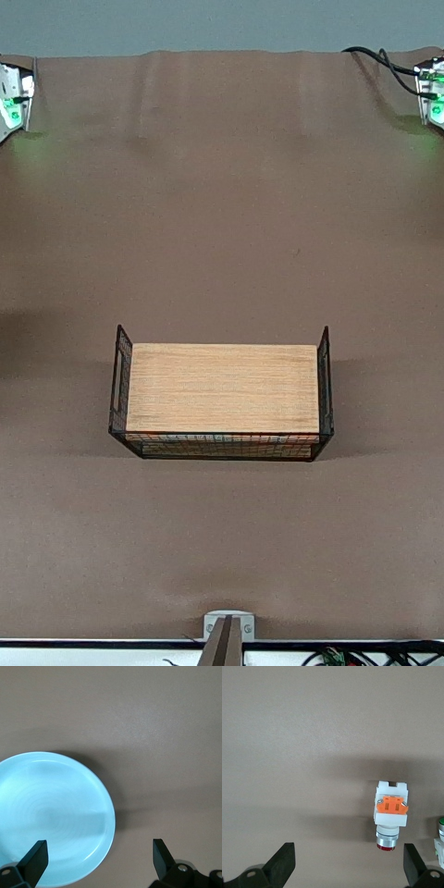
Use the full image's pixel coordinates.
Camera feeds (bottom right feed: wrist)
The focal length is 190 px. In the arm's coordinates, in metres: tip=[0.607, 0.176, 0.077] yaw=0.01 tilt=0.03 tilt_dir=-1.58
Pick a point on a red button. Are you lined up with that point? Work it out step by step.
Red button: at (391, 815)
Where the gripper would land: (353, 822)
Error right in the image ≈ 0.046 m
Error up in the image ≈ 0.018 m
Image right, in the arm's axes = (cos(yaw), sin(yaw)) = (cos(0.01), sin(0.01)) = (1.000, 0.010)
Image up, in the arm's axes = (-sin(yaw), cos(yaw)) = (-0.010, 1.000)
Move = error right · image right + error up · image up = 0.046 · (1.000, 0.010) + 0.018 · (-0.010, 1.000) = (0.046, 0.018) m
Target = tip + move = (0.607, 0.176) + (0.046, 0.018) = (0.653, 0.194) m
Length of the move = √(0.046² + 0.018²) = 0.049 m
Lined up (within 0.02 m)? 0.049 ≥ 0.02, so no
